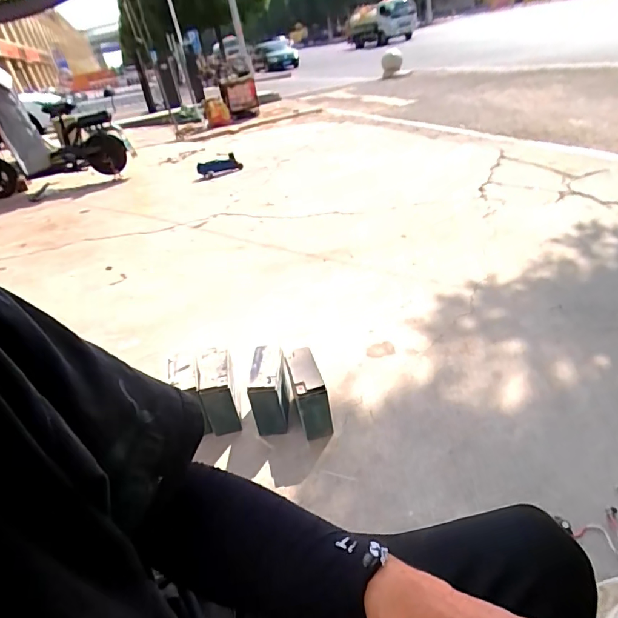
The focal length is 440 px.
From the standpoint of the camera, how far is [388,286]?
67.58 inches

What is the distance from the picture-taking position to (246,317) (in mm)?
1761

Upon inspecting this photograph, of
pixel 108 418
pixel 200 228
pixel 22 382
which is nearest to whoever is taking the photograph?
pixel 22 382

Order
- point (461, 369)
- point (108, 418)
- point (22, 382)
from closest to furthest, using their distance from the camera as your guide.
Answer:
1. point (22, 382)
2. point (108, 418)
3. point (461, 369)

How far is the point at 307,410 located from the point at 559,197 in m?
2.04

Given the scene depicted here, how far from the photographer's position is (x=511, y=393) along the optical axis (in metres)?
1.16

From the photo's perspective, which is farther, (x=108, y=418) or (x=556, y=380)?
(x=556, y=380)

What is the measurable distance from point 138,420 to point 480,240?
194.0 cm

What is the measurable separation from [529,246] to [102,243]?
2094 mm

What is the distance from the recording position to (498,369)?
1237 mm

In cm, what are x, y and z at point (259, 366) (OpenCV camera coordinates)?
(-12.8, 14.8, 113.2)

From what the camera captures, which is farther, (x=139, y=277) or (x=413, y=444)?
(x=139, y=277)

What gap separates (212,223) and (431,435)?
1808mm

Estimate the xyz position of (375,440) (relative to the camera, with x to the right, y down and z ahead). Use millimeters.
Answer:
(169, 330, 1101)

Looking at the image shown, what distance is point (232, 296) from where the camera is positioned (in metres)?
1.85

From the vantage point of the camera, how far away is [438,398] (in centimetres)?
120.1

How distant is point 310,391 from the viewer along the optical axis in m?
1.05

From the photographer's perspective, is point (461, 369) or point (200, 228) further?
point (200, 228)

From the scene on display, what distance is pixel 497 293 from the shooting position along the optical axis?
1609 millimetres

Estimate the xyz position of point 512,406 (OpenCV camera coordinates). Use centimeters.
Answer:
(52.5, 25.3, 112.9)

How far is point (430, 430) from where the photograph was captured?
1099mm

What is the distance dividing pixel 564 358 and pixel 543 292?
0.39 m

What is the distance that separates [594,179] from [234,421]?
7.937ft
